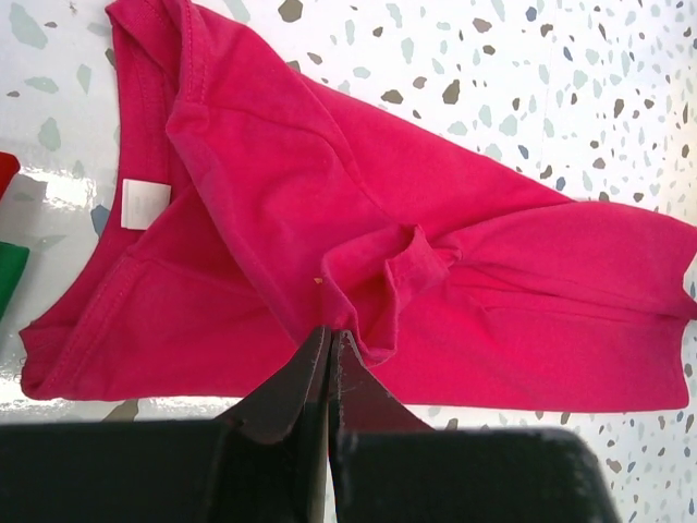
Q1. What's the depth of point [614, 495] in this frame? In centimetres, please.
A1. Its depth is about 45.9 centimetres.

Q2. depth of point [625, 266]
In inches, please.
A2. That's 17.1 inches.

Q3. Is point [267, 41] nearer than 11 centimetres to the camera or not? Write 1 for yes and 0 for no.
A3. 0

